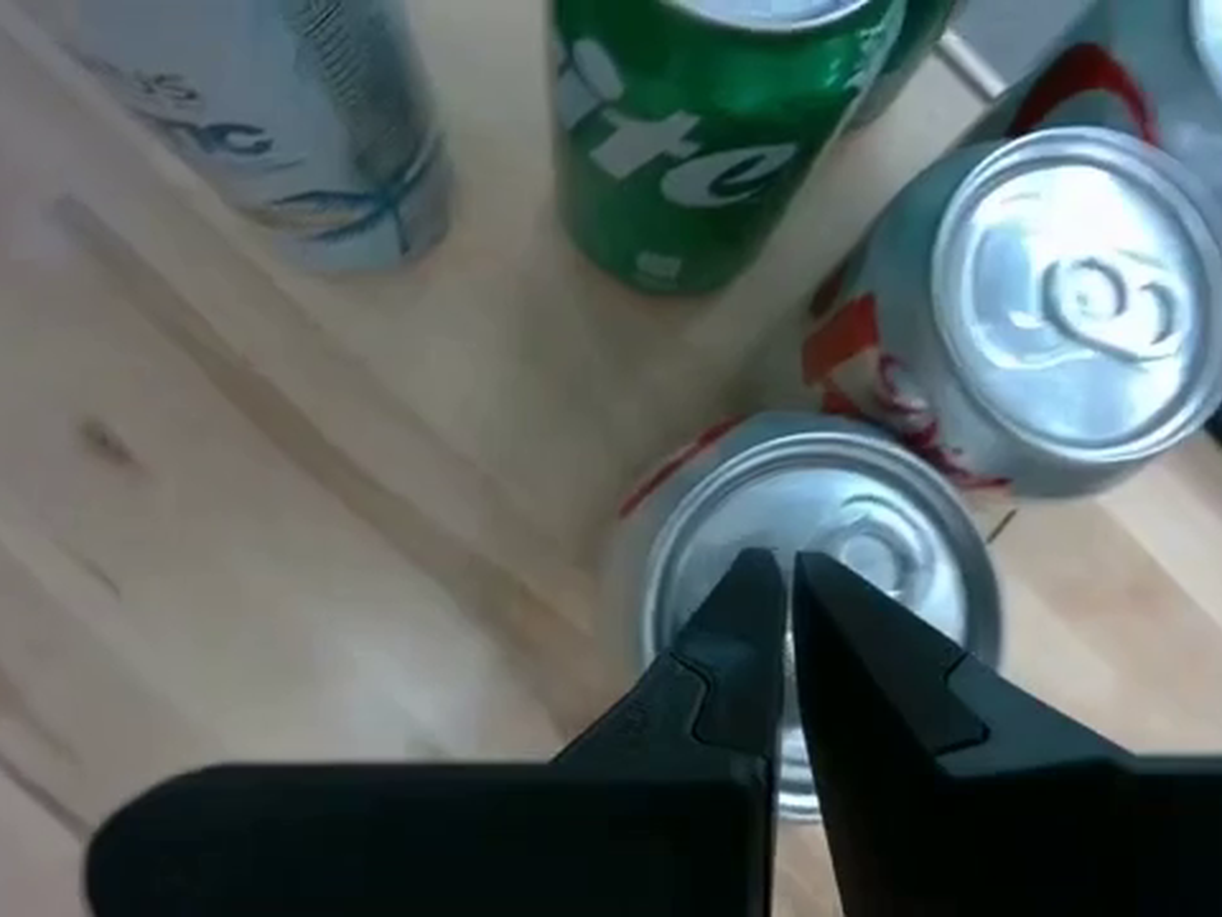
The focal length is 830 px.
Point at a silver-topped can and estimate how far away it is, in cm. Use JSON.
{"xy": [790, 482], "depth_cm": 12.1}
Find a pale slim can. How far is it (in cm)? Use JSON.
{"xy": [1022, 332], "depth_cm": 12.7}
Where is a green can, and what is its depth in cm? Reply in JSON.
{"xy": [706, 90], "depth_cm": 13.3}
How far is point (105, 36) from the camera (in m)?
0.118
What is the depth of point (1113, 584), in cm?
30.5
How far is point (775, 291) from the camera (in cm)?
24.6
